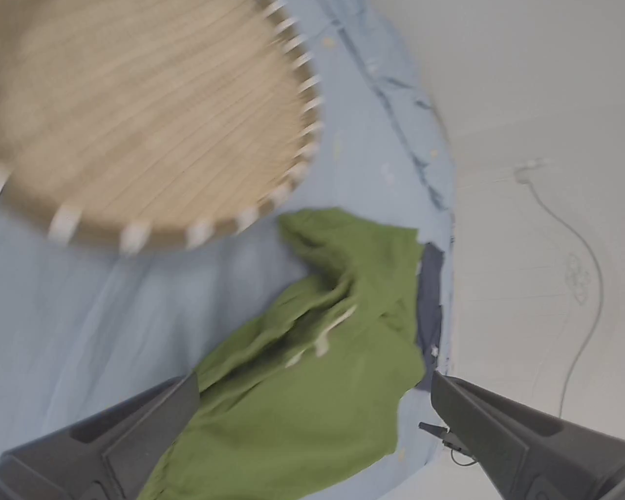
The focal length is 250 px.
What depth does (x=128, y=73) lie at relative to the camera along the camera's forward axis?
0.494 ft

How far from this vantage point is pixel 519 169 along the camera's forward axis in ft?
3.648

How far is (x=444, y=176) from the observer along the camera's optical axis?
0.859 m

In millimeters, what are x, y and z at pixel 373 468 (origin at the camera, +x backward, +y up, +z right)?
(-375, -410, 113)

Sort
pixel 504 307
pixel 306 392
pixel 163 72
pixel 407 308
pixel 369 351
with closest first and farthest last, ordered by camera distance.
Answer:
1. pixel 163 72
2. pixel 306 392
3. pixel 369 351
4. pixel 407 308
5. pixel 504 307

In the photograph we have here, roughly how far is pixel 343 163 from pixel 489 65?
1.606m

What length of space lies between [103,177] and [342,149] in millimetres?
337

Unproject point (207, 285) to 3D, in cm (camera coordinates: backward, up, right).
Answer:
(-19.9, -2.9, -8.6)

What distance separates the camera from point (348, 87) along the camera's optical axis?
1.462 ft

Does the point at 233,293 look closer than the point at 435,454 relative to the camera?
Yes

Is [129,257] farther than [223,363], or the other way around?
[223,363]

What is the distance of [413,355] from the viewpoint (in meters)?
0.458

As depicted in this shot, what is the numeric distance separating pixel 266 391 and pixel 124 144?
23.5 cm

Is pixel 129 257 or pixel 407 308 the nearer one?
pixel 129 257

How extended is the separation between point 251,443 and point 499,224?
132.1 cm

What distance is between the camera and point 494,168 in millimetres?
1220

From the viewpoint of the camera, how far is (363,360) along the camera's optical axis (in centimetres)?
33.9

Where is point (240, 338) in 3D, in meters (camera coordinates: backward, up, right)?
(-0.200, -0.073, -0.060)

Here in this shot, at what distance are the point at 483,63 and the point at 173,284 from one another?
6.194ft

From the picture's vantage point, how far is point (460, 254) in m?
1.114

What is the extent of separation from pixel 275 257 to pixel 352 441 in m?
0.285

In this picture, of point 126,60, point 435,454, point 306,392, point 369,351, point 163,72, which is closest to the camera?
point 126,60

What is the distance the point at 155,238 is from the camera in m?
0.098
